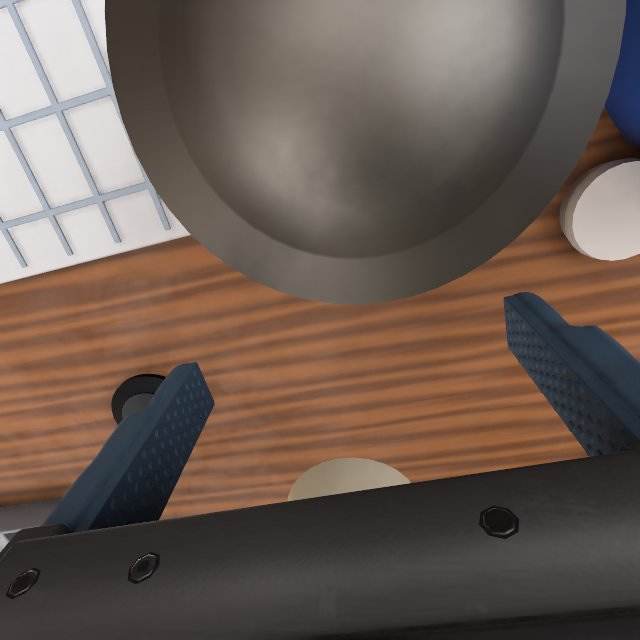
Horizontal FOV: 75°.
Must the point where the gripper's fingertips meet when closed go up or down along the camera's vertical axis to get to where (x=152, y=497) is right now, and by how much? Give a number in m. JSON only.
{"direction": "down", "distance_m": 0.036}

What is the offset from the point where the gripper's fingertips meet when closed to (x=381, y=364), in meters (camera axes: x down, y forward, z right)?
(0.033, 0.276, 0.053)

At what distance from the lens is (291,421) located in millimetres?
465

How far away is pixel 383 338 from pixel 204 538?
0.362 metres

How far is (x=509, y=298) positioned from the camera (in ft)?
0.447

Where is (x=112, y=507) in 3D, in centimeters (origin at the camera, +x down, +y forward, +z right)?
(4.5, 9.9, -4.9)

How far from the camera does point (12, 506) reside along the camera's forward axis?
54.7 centimetres

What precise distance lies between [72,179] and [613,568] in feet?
1.398

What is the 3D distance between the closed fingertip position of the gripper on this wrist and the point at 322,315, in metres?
0.258

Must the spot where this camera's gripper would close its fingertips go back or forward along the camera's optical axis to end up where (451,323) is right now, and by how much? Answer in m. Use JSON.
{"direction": "forward", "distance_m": 0.252}

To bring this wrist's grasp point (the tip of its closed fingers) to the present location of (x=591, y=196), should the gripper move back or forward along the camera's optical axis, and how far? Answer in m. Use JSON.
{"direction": "forward", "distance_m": 0.170}

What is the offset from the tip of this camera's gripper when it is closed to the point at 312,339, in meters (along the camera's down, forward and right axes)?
(0.007, 0.269, -0.018)

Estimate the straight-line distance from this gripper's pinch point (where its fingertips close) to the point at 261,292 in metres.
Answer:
0.263

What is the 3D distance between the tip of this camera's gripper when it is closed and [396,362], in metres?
0.284

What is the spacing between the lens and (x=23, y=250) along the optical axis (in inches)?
15.35

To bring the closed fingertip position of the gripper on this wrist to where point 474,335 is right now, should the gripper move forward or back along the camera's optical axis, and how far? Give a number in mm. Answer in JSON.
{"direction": "forward", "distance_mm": 256}

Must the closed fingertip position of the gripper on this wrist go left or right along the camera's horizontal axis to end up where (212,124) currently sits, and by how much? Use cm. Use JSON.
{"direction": "left", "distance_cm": 4.1}

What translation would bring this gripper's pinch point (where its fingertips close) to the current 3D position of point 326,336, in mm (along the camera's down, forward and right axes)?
(4, 267, -3)

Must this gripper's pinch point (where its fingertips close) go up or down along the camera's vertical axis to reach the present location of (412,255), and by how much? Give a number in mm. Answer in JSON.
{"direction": "up", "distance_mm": 35}

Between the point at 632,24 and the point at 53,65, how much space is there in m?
0.410
